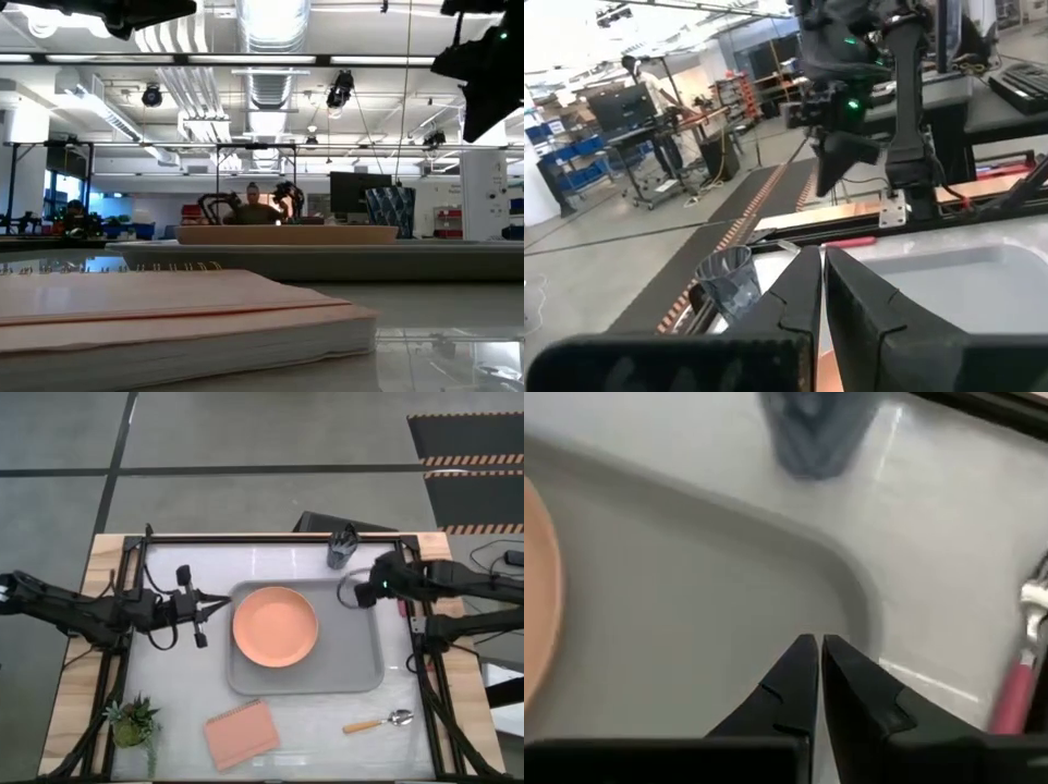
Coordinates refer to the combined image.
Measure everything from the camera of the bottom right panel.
The fingertips would draw level with the fork seen at (1031, 640) after a forward move of 13.6 cm.
To be in line with the fork seen at (1031, 640), the fingertips should slide 14.7 cm right.
